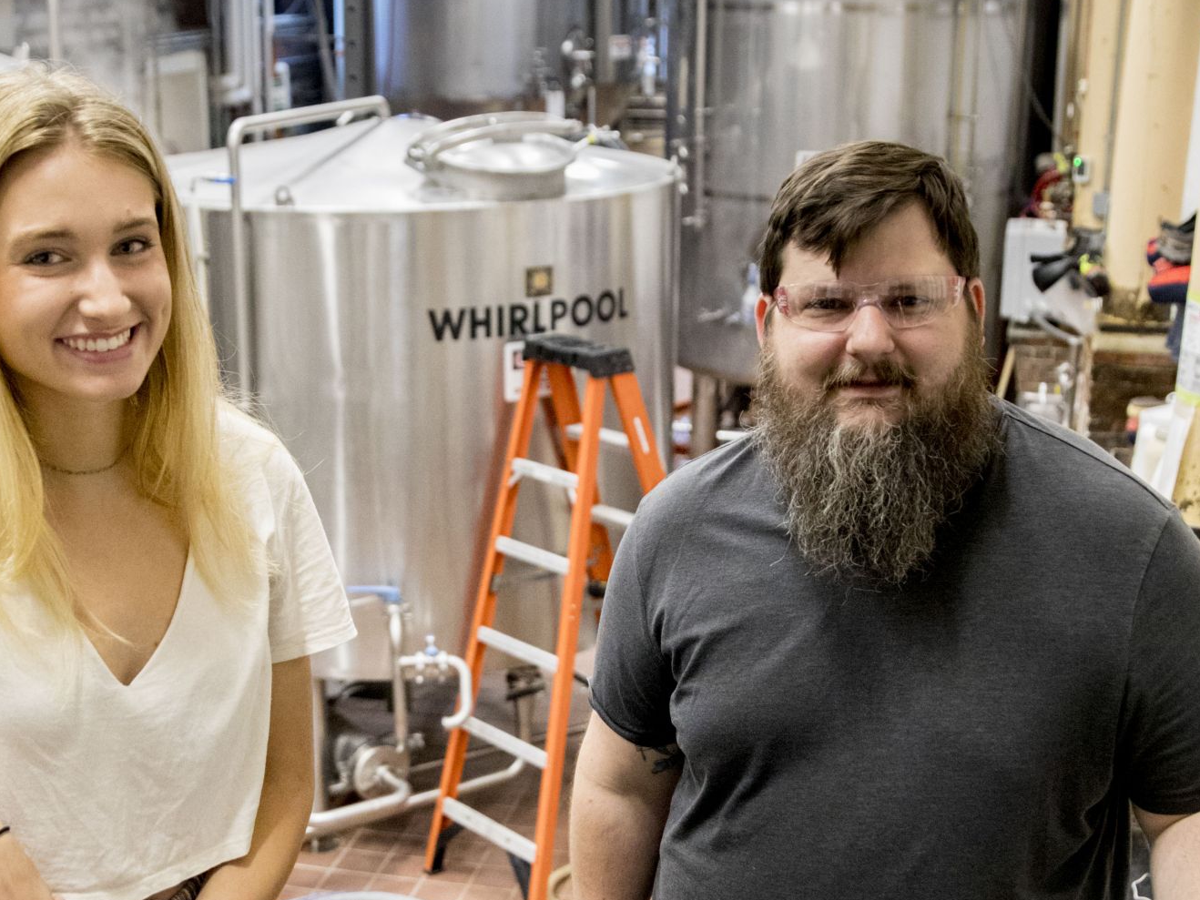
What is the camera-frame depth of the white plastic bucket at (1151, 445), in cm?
440.6
